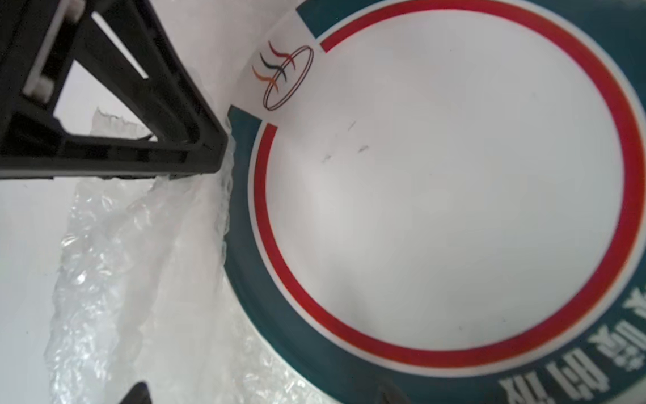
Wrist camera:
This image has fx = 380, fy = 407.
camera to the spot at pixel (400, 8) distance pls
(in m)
0.176 m

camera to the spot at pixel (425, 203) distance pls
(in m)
0.161 m

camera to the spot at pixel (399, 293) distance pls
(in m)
0.156 m

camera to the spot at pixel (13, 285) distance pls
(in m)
0.223 m

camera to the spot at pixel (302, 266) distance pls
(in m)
0.167 m

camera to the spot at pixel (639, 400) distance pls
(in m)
0.131 m

